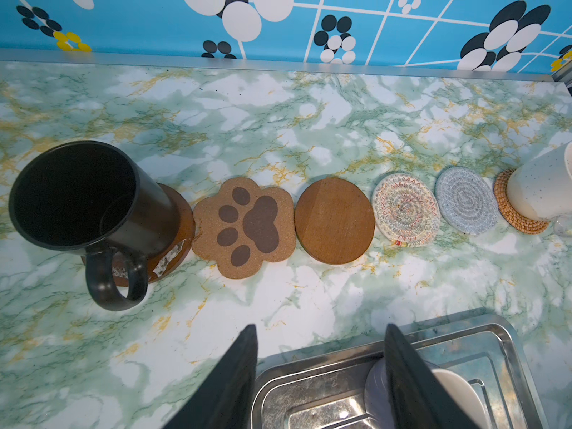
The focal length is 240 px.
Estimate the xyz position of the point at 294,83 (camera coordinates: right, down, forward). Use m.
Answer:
(0.015, -0.198, 0.377)

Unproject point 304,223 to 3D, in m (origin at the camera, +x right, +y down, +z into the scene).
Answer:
(0.027, 0.009, 0.310)

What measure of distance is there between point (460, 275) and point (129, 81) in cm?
52.7

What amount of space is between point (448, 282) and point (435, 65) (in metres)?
0.409

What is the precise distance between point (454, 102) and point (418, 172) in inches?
6.87

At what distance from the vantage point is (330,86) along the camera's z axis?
0.383 meters

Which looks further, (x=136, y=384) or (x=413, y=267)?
(x=413, y=267)

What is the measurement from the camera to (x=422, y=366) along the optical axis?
7.0 centimetres

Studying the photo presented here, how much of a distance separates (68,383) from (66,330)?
1.73 inches

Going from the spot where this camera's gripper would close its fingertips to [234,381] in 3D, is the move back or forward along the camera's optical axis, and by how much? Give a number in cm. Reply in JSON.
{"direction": "back", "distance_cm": 2.0}

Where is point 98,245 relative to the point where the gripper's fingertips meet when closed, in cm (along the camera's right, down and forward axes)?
(-14.9, -2.5, 10.1)

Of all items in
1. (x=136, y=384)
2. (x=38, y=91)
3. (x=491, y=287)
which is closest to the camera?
(x=136, y=384)

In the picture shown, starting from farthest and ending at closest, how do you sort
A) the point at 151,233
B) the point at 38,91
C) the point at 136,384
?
the point at 38,91, the point at 136,384, the point at 151,233

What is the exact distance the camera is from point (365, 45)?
1.316 feet

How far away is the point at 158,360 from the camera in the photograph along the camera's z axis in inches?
10.69

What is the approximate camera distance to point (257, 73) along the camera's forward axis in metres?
0.375

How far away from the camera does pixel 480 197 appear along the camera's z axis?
1.125 feet

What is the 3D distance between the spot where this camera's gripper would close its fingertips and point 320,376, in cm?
21.6

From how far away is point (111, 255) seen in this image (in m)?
0.208

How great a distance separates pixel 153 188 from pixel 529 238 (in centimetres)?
52.0

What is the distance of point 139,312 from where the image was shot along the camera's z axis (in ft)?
0.924

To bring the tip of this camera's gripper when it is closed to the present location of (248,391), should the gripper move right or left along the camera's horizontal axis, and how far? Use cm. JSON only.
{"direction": "left", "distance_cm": 2.5}

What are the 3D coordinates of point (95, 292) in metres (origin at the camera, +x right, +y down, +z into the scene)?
(-0.138, 0.053, 0.201)

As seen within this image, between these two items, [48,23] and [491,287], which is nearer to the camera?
[491,287]

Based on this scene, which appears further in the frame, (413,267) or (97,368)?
(413,267)

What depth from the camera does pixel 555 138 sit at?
39.9cm

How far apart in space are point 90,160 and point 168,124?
13.5 centimetres
